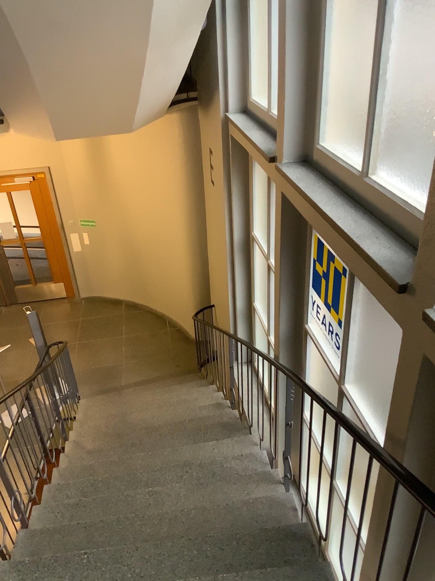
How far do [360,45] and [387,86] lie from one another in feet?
1.96

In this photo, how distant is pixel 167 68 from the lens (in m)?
3.60

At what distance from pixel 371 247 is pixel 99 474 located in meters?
2.66

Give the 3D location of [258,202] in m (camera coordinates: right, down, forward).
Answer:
(0.40, -0.79, 4.61)

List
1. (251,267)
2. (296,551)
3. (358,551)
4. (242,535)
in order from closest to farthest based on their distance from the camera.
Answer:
(358,551) < (296,551) < (242,535) < (251,267)

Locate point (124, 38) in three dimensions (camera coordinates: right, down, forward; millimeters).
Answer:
(-557, -1485, 2910)

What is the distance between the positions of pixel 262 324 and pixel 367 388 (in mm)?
2385

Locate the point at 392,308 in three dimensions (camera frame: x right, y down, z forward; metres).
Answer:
(0.62, 0.09, 1.70)

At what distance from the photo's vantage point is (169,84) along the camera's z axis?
394 centimetres

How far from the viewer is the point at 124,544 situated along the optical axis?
253cm

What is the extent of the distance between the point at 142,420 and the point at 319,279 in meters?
2.56

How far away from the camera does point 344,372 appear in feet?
9.45

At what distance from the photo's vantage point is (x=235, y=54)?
4121 mm

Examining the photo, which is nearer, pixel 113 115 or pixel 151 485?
pixel 151 485

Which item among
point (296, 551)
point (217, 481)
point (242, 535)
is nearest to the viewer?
point (296, 551)

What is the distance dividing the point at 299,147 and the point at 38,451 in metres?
2.69

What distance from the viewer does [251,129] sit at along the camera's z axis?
12.2 ft

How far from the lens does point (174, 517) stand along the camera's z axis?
2.78 metres

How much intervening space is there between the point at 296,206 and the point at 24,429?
7.41 ft

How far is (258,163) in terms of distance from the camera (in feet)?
11.2

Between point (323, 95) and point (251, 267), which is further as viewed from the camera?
point (251, 267)

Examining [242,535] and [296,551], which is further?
[242,535]

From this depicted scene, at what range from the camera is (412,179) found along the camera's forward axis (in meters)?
1.85
